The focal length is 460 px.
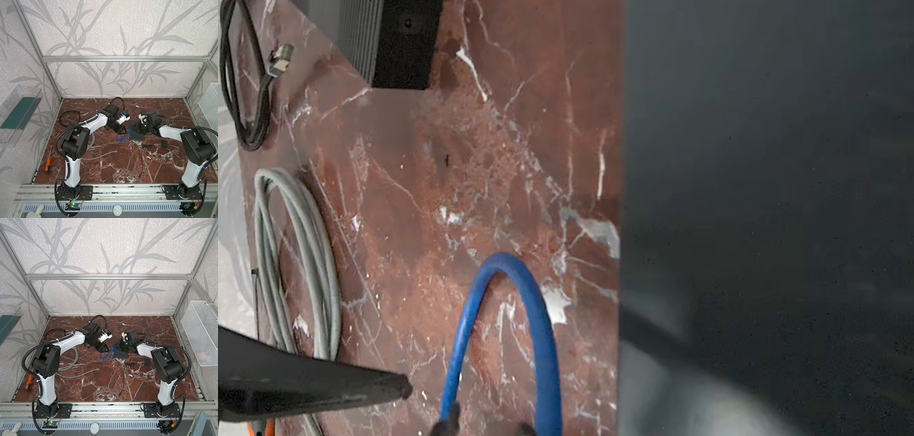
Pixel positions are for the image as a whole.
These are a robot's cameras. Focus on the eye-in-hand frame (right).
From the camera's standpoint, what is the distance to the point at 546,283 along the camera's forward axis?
0.564ft

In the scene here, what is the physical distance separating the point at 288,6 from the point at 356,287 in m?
0.216

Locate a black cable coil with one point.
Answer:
[244,75]

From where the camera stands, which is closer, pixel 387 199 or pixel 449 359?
pixel 449 359

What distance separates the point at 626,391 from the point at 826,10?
0.086 m

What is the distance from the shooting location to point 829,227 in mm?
87

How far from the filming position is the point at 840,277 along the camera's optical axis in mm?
87

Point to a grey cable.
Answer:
(298, 261)

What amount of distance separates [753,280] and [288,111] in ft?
1.276

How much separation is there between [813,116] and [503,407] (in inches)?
6.38

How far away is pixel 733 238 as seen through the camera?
0.098 metres

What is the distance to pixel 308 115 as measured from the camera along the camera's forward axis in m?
0.325

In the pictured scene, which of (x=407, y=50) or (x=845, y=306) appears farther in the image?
(x=407, y=50)

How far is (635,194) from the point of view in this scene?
0.364ft

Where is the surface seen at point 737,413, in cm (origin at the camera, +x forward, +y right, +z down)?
(10.4, 3.2, 3.5)

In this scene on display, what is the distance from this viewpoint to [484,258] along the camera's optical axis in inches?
7.72

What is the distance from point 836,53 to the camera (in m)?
0.081

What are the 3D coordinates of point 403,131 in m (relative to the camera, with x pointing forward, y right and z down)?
(0.227, -0.084, -0.042)

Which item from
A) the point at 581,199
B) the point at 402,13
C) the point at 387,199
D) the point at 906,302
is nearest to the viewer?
the point at 906,302
